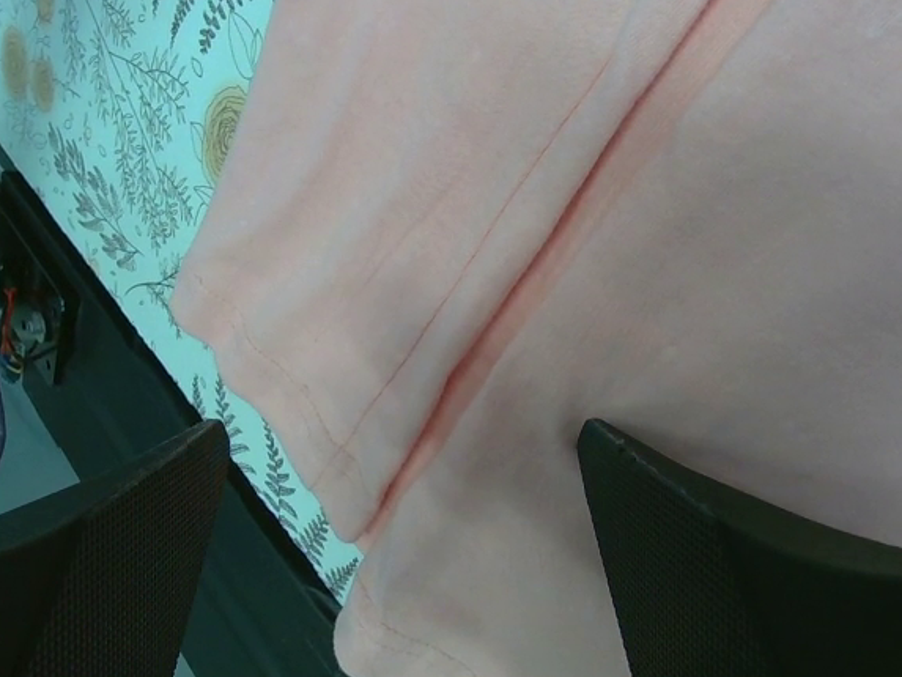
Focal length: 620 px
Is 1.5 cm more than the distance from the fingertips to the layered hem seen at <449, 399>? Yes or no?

no

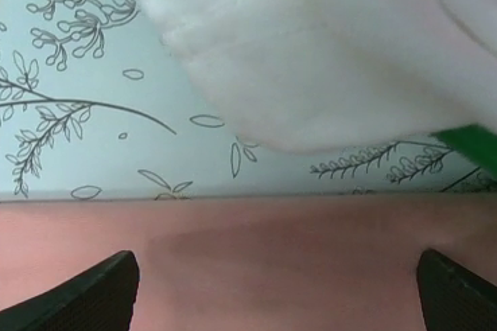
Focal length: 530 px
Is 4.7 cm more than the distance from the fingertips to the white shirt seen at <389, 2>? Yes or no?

no

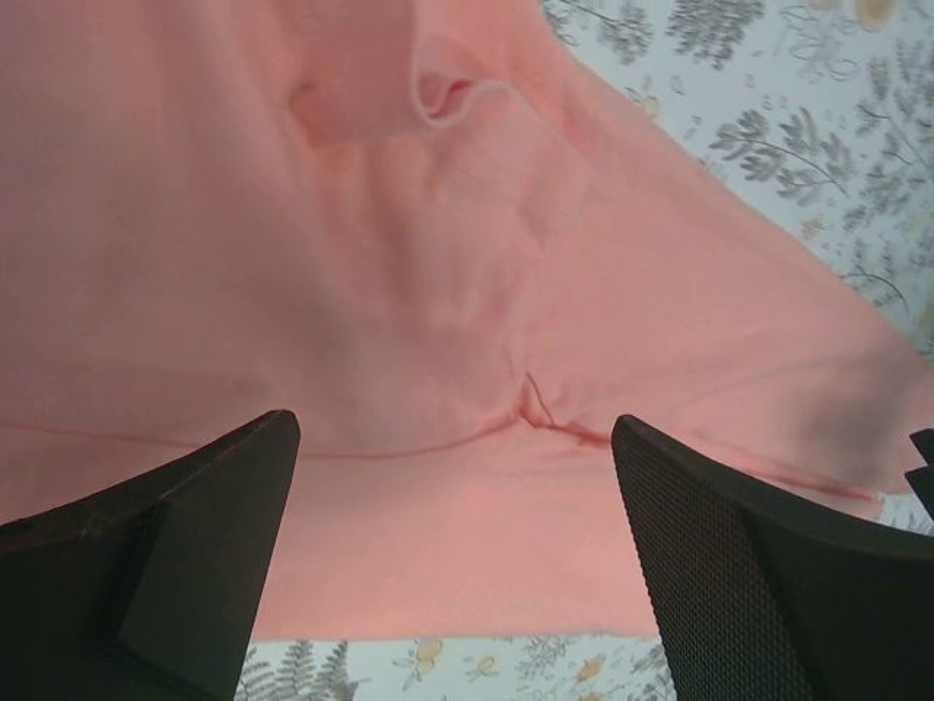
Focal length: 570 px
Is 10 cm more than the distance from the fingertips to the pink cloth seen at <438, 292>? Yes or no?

yes

